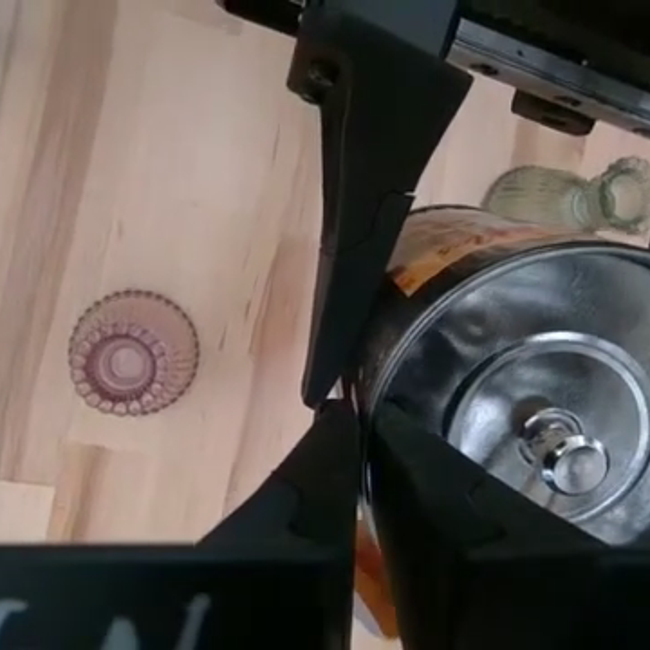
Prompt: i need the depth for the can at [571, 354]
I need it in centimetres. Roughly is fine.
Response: About 11 centimetres

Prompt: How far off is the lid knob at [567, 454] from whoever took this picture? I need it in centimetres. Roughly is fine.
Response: About 11 centimetres

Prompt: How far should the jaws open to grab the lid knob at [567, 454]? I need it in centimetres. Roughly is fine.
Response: About 1 centimetre

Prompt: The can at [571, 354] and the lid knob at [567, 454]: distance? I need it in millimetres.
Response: About 18 millimetres

